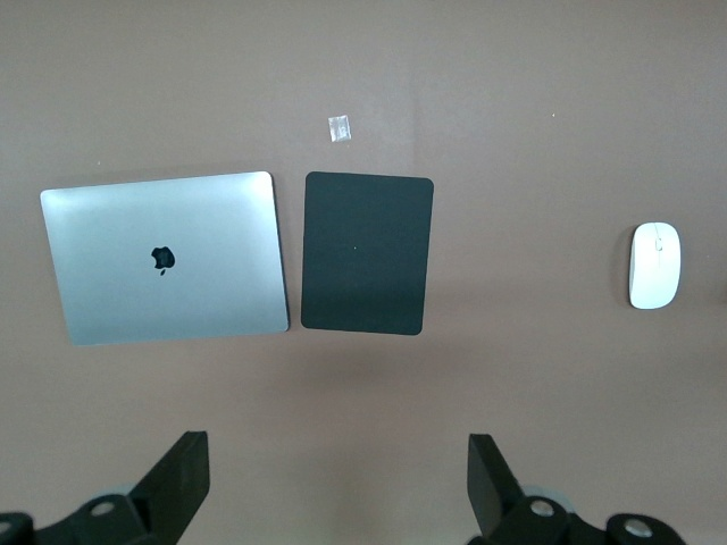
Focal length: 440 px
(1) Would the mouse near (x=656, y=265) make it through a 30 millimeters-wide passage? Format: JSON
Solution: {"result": false}
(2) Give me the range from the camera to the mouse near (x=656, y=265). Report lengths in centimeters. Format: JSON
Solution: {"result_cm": 55.1}
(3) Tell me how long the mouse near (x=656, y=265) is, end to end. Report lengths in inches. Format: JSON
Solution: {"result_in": 4.4}
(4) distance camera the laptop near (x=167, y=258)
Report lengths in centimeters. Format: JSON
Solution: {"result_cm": 57.6}
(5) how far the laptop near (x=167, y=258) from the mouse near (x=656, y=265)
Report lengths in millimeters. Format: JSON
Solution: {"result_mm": 627}
